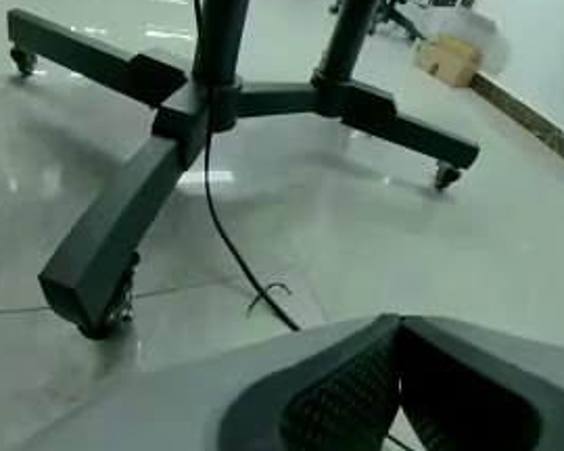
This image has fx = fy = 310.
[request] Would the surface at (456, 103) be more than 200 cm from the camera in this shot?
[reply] no
